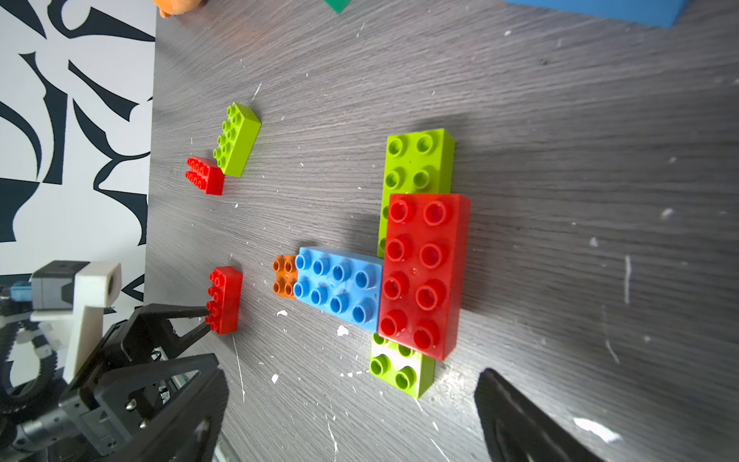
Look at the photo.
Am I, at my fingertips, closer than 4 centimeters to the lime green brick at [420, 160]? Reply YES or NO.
NO
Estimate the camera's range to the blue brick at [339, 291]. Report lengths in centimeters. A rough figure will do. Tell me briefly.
I'd estimate 14 centimeters.
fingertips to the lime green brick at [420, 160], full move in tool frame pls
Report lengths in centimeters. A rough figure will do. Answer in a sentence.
It's 3 centimeters right, 6 centimeters up and 7 centimeters forward in the gripper's frame.
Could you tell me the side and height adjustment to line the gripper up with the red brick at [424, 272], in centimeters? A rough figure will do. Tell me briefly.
The move is 3 centimeters right and 2 centimeters up.
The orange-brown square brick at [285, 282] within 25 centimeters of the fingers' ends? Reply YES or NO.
YES
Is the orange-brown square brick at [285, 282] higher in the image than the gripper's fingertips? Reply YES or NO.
YES.
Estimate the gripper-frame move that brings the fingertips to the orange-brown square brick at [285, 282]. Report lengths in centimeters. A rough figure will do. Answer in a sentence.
It's 6 centimeters left, 4 centimeters down and 11 centimeters forward in the gripper's frame.
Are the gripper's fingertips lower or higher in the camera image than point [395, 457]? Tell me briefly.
In the camera image, the gripper's fingertips appear higher than point [395, 457].
